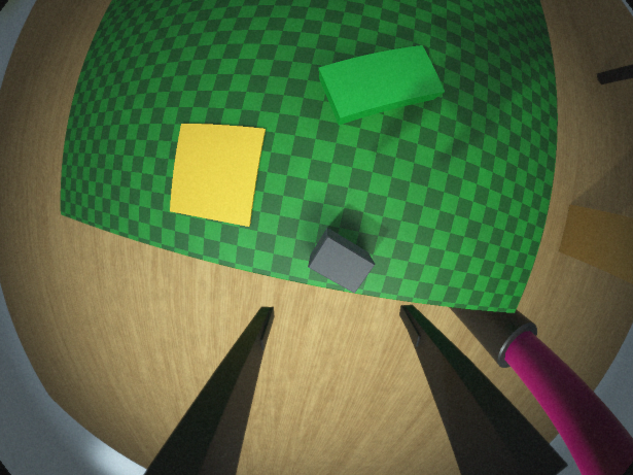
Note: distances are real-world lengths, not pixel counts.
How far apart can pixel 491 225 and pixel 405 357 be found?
963 millimetres

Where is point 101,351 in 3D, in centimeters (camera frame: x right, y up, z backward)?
(-157.4, -83.9, -112.5)

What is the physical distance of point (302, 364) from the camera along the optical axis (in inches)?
39.82

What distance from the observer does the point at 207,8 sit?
19.1cm

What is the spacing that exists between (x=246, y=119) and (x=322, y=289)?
770mm

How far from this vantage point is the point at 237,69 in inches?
8.44

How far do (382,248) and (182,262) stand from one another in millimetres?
929

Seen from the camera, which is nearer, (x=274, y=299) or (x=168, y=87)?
(x=168, y=87)

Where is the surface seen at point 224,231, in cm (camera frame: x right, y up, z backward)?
(-10.2, 0.7, -25.6)

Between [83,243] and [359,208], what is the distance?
1547 mm

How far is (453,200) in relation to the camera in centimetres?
23.9

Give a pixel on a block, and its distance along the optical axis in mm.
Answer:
(341, 261), 216 mm

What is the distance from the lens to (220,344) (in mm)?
1008

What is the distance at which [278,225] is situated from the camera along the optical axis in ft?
0.829

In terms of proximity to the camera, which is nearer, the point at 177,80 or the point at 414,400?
the point at 177,80

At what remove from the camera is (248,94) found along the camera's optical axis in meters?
0.222

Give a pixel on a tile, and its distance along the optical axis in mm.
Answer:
[216, 171], 239 mm

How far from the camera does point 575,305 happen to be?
0.918 meters

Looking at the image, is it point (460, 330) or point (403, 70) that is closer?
point (403, 70)
